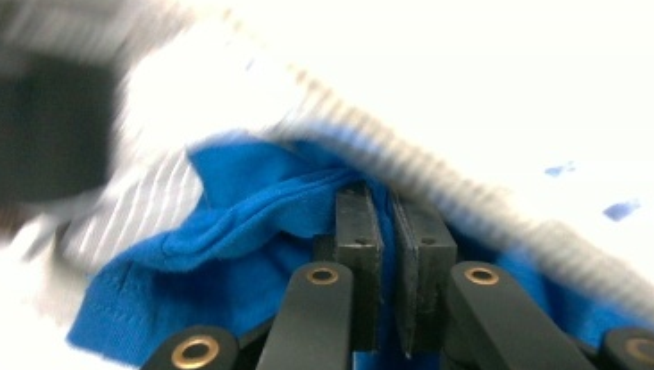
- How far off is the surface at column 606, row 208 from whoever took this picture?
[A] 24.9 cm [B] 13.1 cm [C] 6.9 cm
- B
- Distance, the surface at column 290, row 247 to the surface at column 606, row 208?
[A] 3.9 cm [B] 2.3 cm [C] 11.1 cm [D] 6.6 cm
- C
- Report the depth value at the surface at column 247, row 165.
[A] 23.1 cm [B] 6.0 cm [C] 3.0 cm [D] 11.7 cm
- D
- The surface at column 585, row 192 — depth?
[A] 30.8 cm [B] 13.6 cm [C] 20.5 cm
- B
